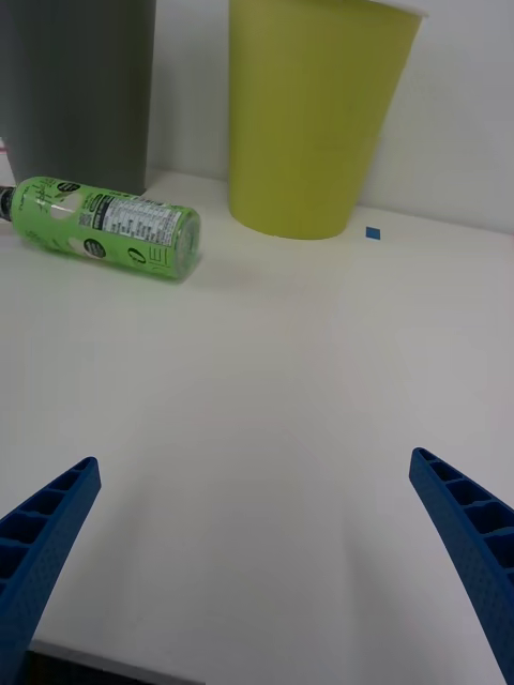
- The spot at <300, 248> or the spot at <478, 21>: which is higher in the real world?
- Of the spot at <300, 248> and the spot at <478, 21>, the spot at <478, 21> is higher.
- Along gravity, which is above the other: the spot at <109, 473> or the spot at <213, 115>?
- Of the spot at <109, 473> and the spot at <213, 115>, the spot at <213, 115> is higher.
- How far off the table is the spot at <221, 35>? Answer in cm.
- Relative to the table, the height of the spot at <221, 35> is 18.3cm.
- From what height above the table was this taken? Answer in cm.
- The lens's height over the table is 19.8cm.
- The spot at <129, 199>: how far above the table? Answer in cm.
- Relative to the table, the height of the spot at <129, 199> is 6.3cm.
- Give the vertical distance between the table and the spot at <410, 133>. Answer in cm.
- Relative to the table, the height of the spot at <410, 133> is 10.7cm.
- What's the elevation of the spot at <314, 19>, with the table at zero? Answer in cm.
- The spot at <314, 19> is 20.9cm above the table.
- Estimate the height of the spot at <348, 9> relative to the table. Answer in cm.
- Relative to the table, the height of the spot at <348, 9> is 21.9cm.
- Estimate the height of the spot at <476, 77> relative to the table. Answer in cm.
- Relative to the table, the height of the spot at <476, 77> is 18.1cm.
